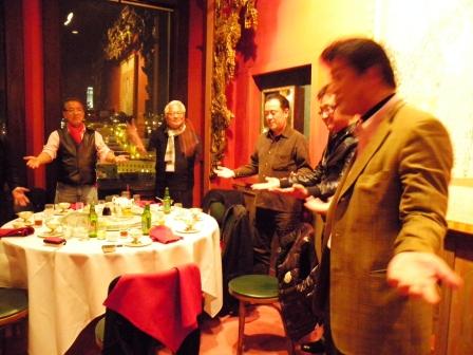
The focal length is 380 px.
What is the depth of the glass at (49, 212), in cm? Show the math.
Endpoints: (49, 203), (48, 220)
Actual span ≈ 13.0 cm
Span in pixels = sqrt((49 - 48)^2 + (220 - 203)^2) = 17 px
Depth = focal length * actual span / span in pixels = 380 * 13.0 / 17 = 290.6 cm
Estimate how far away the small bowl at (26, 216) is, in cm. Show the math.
Endpoints: (17, 214), (33, 214)
Actual span ≈ 11.8 cm
Span in pixels = 33 - 17 = 16 px
Depth = focal length * actual span / span in pixels = 380 * 11.8 / 16 = 280.2 cm
